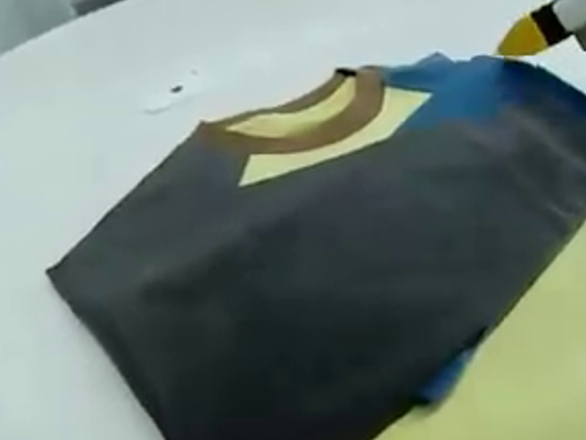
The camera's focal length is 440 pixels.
- extra depth of the brown collar near (297, 116) over the colour-block shirt near (340, 255): 9.8 centimeters
- depth to point (535, 258): 16.9 centimeters
- distance from camera to point (95, 44): 52.2 centimeters
- farther-by point (247, 188) vs point (461, 418): 9.2 centimeters
- viewer distance to point (473, 344): 14.1 centimeters
- point (210, 315) depth value: 15.2 centimeters
